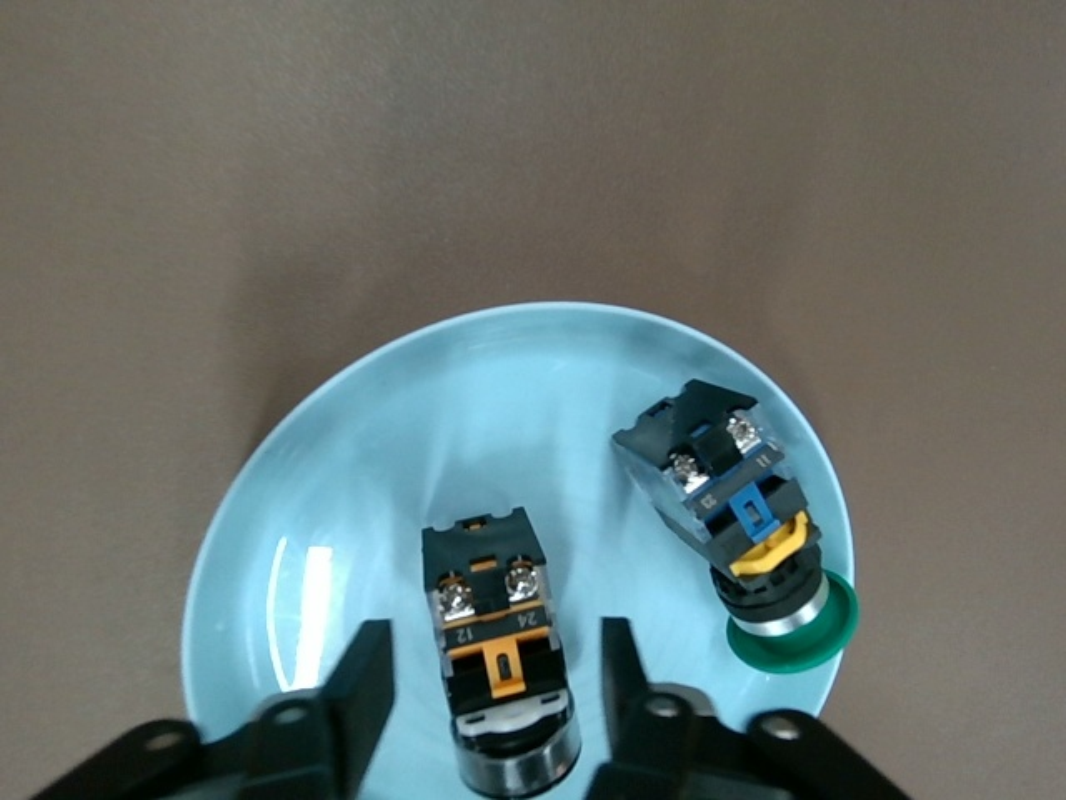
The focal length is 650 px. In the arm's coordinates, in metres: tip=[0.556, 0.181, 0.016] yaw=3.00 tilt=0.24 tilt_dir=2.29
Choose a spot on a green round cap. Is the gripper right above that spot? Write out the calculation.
Green round cap: at (797, 640)
Going straight down, the gripper lands at: (497, 651)
Offset right in the image ~ 0.082 m
Offset up in the image ~ -0.007 m
Image right, in the arm's axes = (cos(yaw), sin(yaw)) = (cos(3.00), sin(3.00)) = (-0.990, 0.141)
Image up, in the arm's axes = (-sin(yaw), cos(yaw)) = (-0.141, -0.990)
Move = offset right * image right + offset up * image up = 0.082 * (-0.990, 0.141) + (-0.007) * (-0.141, -0.990) = (-0.080, 0.018) m
Goal = tip + move = (0.556, 0.181) + (-0.080, 0.018) = (0.476, 0.199) m
Distance to move = sqrt((-0.080)**2 + 0.018**2) = 0.082 m
Lined up (within 0.02 m)? 0.082 >= 0.02, so no
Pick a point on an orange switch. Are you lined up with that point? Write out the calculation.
Orange switch: at (497, 642)
Going straight down, the gripper lands at: (497, 651)
Offset right in the image ~ -0.001 m
Offset up in the image ~ 0.010 m
Image right, in the arm's axes = (cos(yaw), sin(yaw)) = (cos(3.00), sin(3.00)) = (-0.990, 0.141)
Image up, in the arm's axes = (-sin(yaw), cos(yaw)) = (-0.141, -0.990)
Move = offset right * image right + offset up * image up = -0.001 * (-0.990, 0.141) + 0.010 * (-0.141, -0.990) = (0.000, -0.010) m
Goal = tip + move = (0.556, 0.181) + (0.000, -0.010) = (0.556, 0.171) m
Distance to move = sqrt(0.000**2 + (-0.010)**2) = 0.010 m
Lined up (within 0.02 m)? 0.010 < 0.02, so yes
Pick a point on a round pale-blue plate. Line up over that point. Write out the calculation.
Round pale-blue plate: at (333, 499)
Going straight down, the gripper lands at: (497, 651)
Offset right in the image ~ -0.039 m
Offset up in the image ~ 0.035 m
Image right, in the arm's axes = (cos(yaw), sin(yaw)) = (cos(3.00), sin(3.00)) = (-0.990, 0.141)
Image up, in the arm's axes = (-sin(yaw), cos(yaw)) = (-0.141, -0.990)
Move = offset right * image right + offset up * image up = -0.039 * (-0.990, 0.141) + 0.035 * (-0.141, -0.990) = (0.034, -0.040) m
Goal = tip + move = (0.556, 0.181) + (0.034, -0.040) = (0.590, 0.141) m
Distance to move = sqrt(0.034**2 + (-0.040)**2) = 0.052 m
Lined up before moving (within 0.02 m)? 0.052 >= 0.02, so no
